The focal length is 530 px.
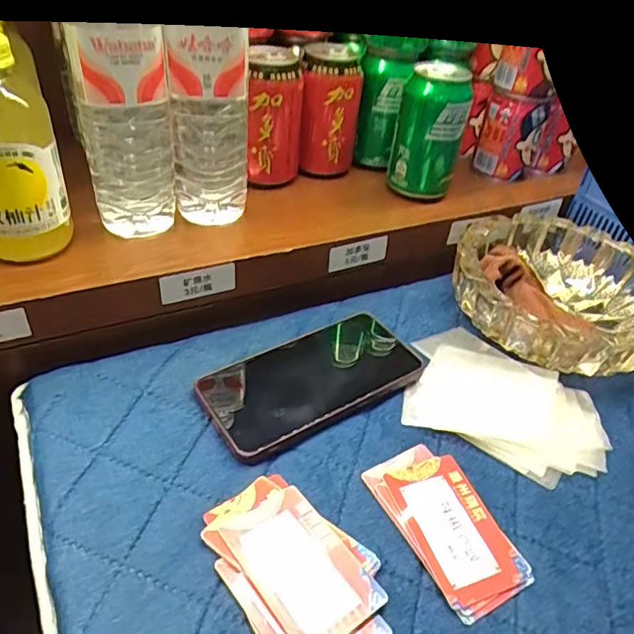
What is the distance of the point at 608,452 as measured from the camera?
1.238 feet

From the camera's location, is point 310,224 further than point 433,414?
Yes

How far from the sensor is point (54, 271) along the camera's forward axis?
1.299 ft

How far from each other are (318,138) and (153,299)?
0.783 ft

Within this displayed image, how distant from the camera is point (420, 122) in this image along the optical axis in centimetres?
49.5

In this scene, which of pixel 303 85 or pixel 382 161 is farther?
pixel 382 161

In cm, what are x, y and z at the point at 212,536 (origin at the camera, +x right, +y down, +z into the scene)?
(-5.9, 12.2, 29.8)

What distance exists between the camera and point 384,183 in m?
0.561

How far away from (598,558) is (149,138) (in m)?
0.418

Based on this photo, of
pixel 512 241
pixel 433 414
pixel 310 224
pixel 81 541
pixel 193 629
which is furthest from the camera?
pixel 512 241

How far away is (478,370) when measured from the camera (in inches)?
16.65

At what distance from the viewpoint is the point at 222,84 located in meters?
0.391

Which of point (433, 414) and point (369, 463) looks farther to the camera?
point (433, 414)

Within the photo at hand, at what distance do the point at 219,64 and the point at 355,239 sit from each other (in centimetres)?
17.8

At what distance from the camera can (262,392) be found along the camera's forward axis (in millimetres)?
748

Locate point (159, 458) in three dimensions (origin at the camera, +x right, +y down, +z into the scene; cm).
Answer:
(-10.0, 9.0, 34.0)

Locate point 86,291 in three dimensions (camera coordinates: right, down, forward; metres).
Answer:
(-0.166, -0.018, 0.384)

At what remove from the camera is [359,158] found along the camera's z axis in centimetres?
56.7

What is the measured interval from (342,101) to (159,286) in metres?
0.250

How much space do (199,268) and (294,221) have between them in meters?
0.105

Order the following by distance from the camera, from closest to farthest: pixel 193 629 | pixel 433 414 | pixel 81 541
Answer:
pixel 193 629 < pixel 81 541 < pixel 433 414

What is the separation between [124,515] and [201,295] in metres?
0.182

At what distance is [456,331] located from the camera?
0.466m
